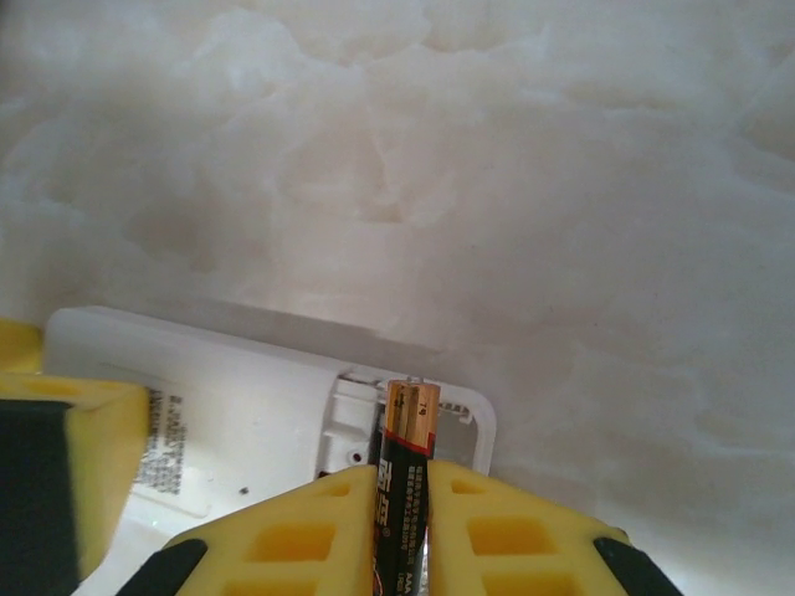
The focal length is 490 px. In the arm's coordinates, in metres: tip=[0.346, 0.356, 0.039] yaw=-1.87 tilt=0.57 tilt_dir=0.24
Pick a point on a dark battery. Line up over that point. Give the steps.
Dark battery: pixel (410, 416)
Spot straight below the gripper: (401, 487)
Error right in the image ≈ 0.004 m
Error up in the image ≈ 0.015 m
Image right, in the arm's axes = (cos(yaw), sin(yaw)) = (cos(-1.87), sin(-1.87)) = (-0.295, -0.956)
Image up, in the arm's axes = (-sin(yaw), cos(yaw)) = (0.956, -0.295)
Move = error right × image right + error up × image up = 0.004 × (-0.295, -0.956) + 0.015 × (0.956, -0.295) = (0.013, -0.008) m
New position = tip + move = (0.346, 0.356) + (0.013, -0.008) = (0.359, 0.348) m
Length of the move = √(0.013² + (-0.008)²) = 0.015 m
Lined up before moving (within 0.02 m)? 0.015 < 0.02, so yes
